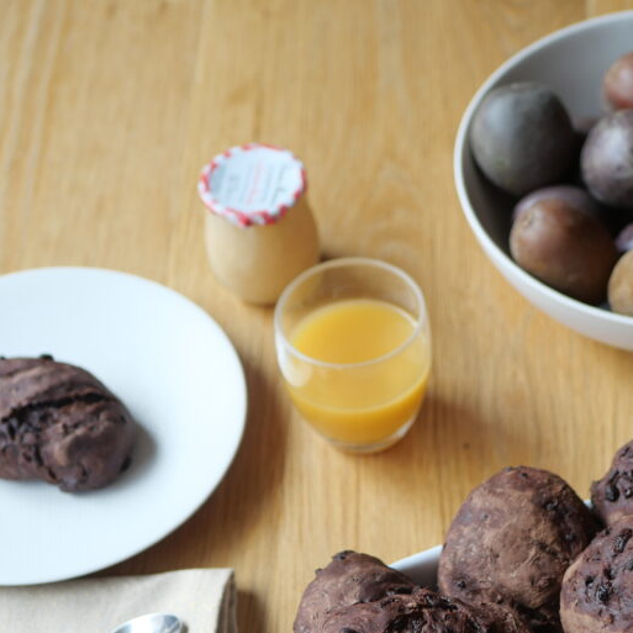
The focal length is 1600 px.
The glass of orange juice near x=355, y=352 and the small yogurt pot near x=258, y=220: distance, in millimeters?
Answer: 83 millimeters.
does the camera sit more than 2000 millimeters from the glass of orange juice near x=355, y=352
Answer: No.
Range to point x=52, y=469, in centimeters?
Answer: 78.2 centimeters.
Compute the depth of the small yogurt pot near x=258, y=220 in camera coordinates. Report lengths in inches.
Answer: 32.3 inches.
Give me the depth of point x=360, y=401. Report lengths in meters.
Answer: 0.782 meters.
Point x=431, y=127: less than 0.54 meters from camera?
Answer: No.
